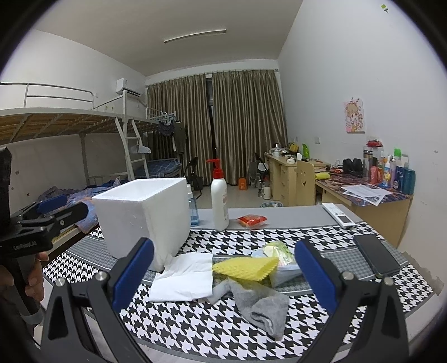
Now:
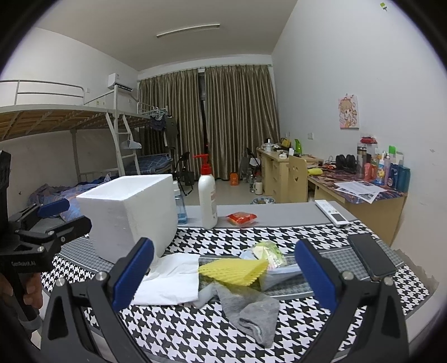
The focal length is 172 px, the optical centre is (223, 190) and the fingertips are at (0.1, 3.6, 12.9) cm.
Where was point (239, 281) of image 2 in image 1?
[251, 276]
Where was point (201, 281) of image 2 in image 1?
[214, 279]
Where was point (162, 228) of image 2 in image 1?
[176, 229]
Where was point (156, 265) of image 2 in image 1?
[170, 264]
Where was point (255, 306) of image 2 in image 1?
[266, 300]
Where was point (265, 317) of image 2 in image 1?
[276, 311]
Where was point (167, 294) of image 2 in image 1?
[182, 291]
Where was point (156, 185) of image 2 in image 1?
[172, 187]
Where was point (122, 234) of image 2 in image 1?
[139, 233]
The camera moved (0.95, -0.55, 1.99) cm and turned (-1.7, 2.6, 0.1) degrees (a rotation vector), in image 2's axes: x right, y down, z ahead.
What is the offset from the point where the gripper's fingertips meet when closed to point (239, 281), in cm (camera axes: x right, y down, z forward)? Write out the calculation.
Same point in image 1: (251, 276)
Lens distortion: noticeable, but triangulation still works here
Without the rotation = (251, 276) rotated by (1.7, -2.6, -0.1) degrees = (243, 269)
Disparity in y = 269 - 281 = -12 px
Pixels from centre = 269 - 190 = 79 px
Depth = (focal length * move down - pixels from centre * move ahead) / disparity = (172 * (-0.55) - 79 * 1.99) / (-12) = (-94.6 - 157.21) / (-12) = -251.81 / (-12) = 21.0 cm
Right of the camera ~ 2.1 cm
Down from the camera ~ 12.3 cm
Offset = (right, down, depth) - fingertips = (2.1, 12.3, 21.0) - (0.1, 3.6, 12.9) = (2.0, 8.7, 8.1) cm
Is that point where the fingertips would close? no
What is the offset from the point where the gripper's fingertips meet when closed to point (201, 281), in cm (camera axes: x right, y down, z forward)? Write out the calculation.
Same point in image 1: (214, 279)
Lens distortion: too large to triangulate
Depth by eye ~ 27.4 cm
Right of the camera ~ -4.0 cm
Down from the camera ~ 16.2 cm
Offset = (right, down, depth) - fingertips = (-4.0, 16.2, 27.4) - (0.1, 3.6, 12.9) = (-4.1, 12.6, 14.5) cm
Is that point where the fingertips would close? no
